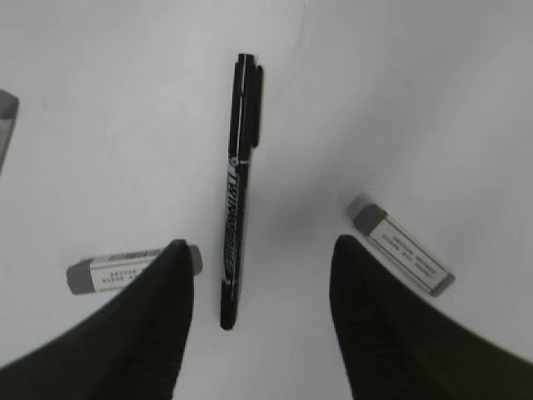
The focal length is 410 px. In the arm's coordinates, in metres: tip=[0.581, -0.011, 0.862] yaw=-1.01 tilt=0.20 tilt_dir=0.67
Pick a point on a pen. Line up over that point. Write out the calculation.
Pen: pixel (241, 183)
Going straight down, the gripper lands at: (264, 193)
Gap right in the picture ~ -0.012 m
Gap up in the picture ~ 0.007 m
Picture right, in the arm's axes = (cos(yaw), sin(yaw)) = (cos(-1.01), sin(-1.01)) = (0.532, -0.847)
Picture up, in the arm's axes = (-sin(yaw), cos(yaw)) = (0.847, 0.532)
Move = gap right * picture right + gap up * picture up = -0.012 * (0.532, -0.847) + 0.007 * (0.847, 0.532) = (0.000, 0.014) m
New position = tip + move = (0.581, -0.011) + (0.000, 0.014) = (0.581, 0.003) m
Distance to move = sqrt(0.000**2 + 0.014**2) = 0.014 m
Already lined up (within 0.02 m)? 0.014 < 0.02, so yes
